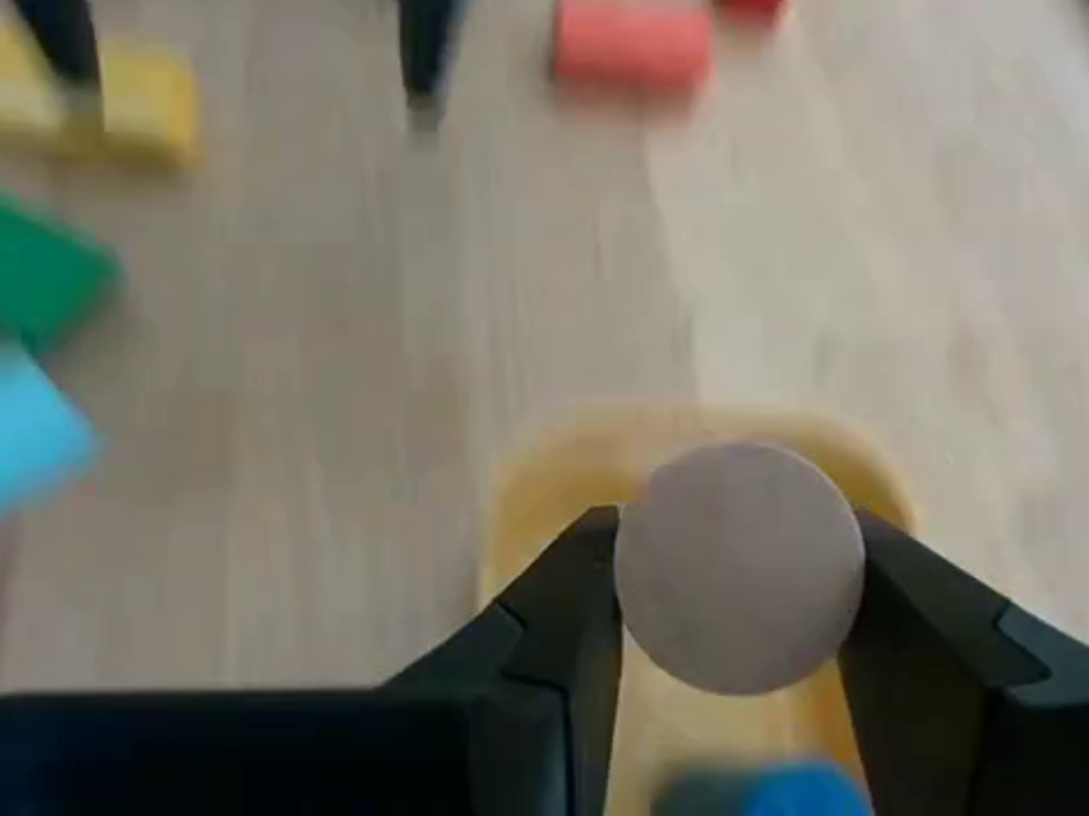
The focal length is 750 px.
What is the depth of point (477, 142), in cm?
27.1
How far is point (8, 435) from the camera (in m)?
0.178
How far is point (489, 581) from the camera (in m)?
0.187
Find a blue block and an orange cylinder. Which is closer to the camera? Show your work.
Blue block: pixel (5, 438), depth ≈ 17.7 cm
Orange cylinder: pixel (632, 40), depth ≈ 28.2 cm
Comparison: 17.7 < 28.2
Answer: blue block
